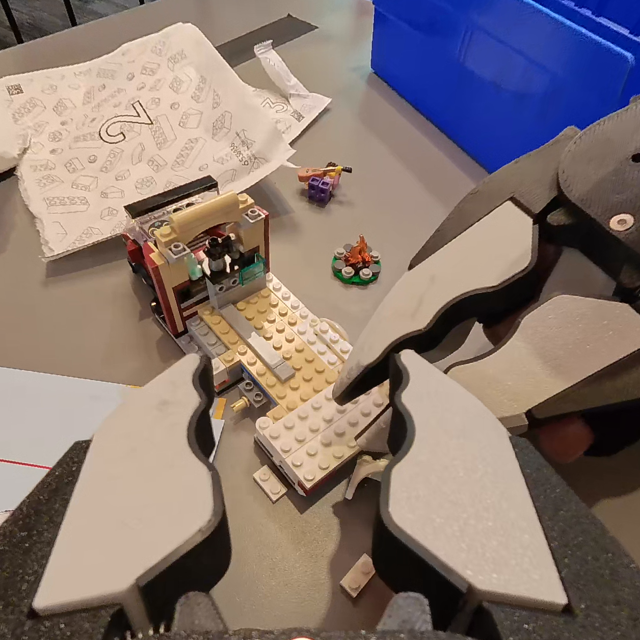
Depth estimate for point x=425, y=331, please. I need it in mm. approx. 146 mm
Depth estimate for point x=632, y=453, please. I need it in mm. approx. 207 mm
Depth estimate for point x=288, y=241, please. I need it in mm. approx. 294 mm
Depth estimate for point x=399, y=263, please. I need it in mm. approx. 288 mm
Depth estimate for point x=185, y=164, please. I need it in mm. approx. 303 mm
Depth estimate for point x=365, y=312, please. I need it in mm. approx. 257 mm
